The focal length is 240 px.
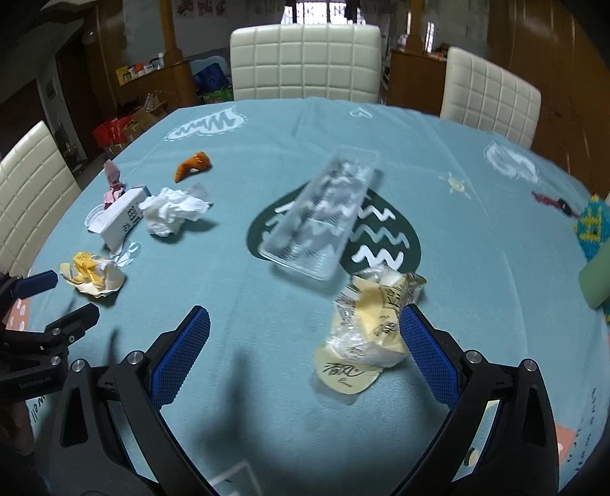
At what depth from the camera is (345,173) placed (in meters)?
0.253

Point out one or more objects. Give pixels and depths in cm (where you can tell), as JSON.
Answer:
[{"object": "cream wrapper", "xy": [366, 328], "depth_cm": 12.5}, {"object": "clear plastic tray", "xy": [324, 214]}]

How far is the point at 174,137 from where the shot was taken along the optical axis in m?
0.360

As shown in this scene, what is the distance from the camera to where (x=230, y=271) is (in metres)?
0.176

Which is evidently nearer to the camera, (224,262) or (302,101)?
(224,262)

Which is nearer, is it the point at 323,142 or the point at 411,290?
the point at 411,290

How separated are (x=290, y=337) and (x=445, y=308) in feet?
0.380

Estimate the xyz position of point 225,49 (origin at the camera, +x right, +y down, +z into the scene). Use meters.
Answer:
(-1.426, -3.522, 2.962)

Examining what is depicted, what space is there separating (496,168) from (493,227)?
0.595 feet

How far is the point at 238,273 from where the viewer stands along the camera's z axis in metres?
0.175

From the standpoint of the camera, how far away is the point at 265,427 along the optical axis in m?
0.106

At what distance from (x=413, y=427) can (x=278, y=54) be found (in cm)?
71.2

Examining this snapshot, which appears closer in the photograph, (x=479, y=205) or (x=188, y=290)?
(x=188, y=290)

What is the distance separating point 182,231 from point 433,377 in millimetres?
224

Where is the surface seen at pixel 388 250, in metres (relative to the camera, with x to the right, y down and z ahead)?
(0.070, 0.005, 0.186)

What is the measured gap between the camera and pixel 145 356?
64mm

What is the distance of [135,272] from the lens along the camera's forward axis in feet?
0.575

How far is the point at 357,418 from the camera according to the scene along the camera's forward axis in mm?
108
